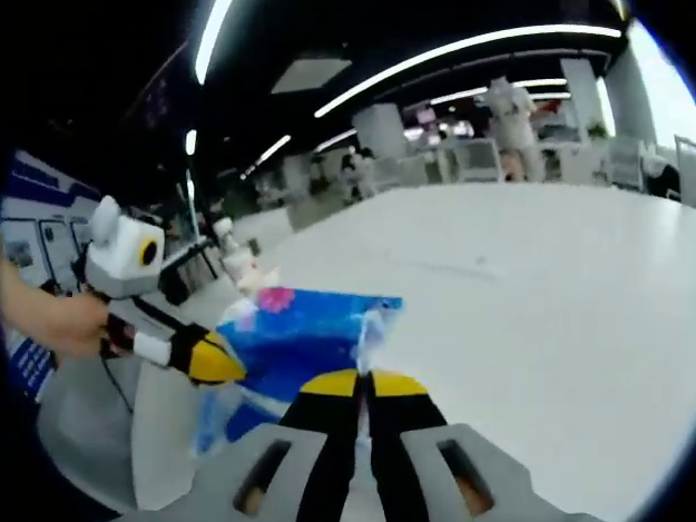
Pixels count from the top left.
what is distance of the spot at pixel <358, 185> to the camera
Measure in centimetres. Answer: That's 342.2 cm.
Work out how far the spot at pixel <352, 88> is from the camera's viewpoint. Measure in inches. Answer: The camera is 148.6 in from the spot at pixel <352, 88>.
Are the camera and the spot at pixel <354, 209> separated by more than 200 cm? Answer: Nope.
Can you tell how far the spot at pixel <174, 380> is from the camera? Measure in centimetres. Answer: Roughly 28.3 cm.
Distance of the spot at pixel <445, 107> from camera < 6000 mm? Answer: Yep.
